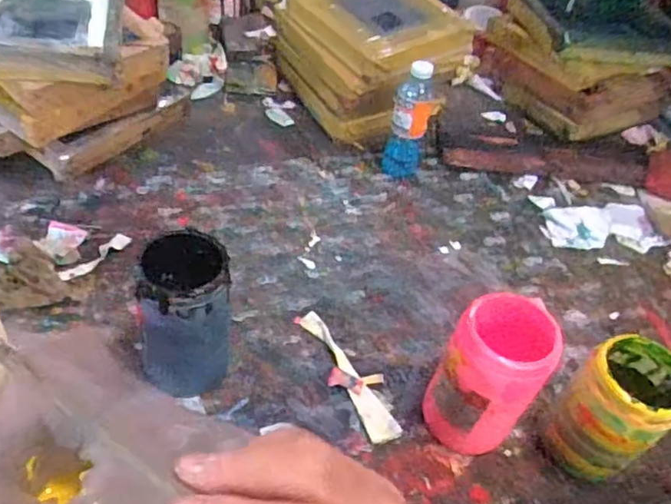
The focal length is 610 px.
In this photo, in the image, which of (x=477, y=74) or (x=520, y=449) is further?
(x=477, y=74)

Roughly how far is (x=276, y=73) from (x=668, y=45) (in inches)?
29.59

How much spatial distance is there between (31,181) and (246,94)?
0.42m

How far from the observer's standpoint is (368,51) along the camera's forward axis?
985mm

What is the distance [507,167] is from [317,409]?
0.60 m

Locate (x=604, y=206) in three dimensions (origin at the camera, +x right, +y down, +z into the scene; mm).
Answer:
(438, -74, 1028)

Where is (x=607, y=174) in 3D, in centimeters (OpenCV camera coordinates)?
(46.4, -13.3, 107.6)

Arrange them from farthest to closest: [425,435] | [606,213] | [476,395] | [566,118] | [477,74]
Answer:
[477,74] → [566,118] → [606,213] → [425,435] → [476,395]

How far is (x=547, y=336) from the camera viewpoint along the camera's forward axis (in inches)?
23.18

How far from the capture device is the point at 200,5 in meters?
1.18

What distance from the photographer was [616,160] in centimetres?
110.6

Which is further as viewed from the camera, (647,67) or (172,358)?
(647,67)

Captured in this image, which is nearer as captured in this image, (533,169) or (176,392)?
(176,392)

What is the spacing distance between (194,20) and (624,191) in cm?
85.2

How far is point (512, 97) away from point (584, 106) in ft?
0.45

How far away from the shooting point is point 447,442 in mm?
669

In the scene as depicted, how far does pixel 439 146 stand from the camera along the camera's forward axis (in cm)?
109.3

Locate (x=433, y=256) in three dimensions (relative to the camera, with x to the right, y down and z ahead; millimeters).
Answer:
(141, 7, 895)

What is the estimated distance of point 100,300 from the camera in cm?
75.3

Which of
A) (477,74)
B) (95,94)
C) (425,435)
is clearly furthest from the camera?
(477,74)

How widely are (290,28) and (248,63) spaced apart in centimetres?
12.3

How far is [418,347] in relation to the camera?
30.22 inches

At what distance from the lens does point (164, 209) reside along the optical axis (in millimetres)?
893
